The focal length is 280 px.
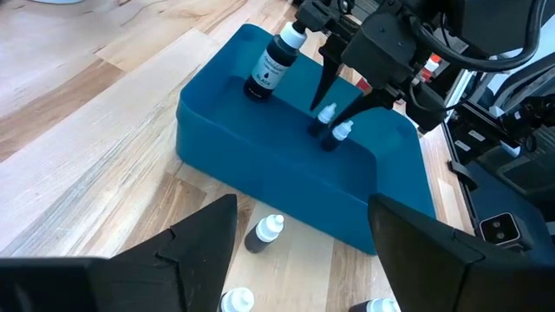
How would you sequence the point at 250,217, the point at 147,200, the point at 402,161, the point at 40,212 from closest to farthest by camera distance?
the point at 40,212 < the point at 147,200 < the point at 250,217 < the point at 402,161

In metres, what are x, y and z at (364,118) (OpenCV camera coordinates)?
(0.117, -0.056, 0.387)

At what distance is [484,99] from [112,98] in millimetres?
2764

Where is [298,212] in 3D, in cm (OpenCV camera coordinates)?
(1.8, 5.2, 27.1)

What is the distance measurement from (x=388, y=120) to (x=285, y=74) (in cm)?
15.2

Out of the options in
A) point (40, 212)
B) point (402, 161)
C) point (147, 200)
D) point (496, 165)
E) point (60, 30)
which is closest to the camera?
point (40, 212)

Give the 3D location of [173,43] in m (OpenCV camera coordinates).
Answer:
(-0.136, -0.147, 0.357)

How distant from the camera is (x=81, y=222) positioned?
19.3 cm

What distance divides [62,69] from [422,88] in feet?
1.133

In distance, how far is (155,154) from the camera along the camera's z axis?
252mm

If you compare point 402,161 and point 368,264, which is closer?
point 368,264

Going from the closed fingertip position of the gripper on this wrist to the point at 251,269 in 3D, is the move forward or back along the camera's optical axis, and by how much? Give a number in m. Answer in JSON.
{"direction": "forward", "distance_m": 0.120}

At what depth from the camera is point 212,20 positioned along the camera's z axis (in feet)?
1.439

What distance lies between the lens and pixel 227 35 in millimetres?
433

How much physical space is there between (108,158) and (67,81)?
3.60 inches

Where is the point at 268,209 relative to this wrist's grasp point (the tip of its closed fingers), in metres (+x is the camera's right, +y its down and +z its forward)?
(-0.021, 0.030, 0.162)

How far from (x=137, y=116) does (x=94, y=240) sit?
0.405ft

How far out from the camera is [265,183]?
0.250 metres

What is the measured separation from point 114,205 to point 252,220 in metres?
0.112

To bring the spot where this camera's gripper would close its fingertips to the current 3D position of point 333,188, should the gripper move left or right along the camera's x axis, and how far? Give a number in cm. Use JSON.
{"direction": "right", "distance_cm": 3.5}

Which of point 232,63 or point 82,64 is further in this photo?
point 232,63

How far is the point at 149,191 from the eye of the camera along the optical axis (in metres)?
0.229

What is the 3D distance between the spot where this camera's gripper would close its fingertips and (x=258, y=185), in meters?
0.147

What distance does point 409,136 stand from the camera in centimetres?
37.0

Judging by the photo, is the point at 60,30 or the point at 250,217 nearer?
the point at 250,217

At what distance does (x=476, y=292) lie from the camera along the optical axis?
0.180ft

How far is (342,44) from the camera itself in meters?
0.292
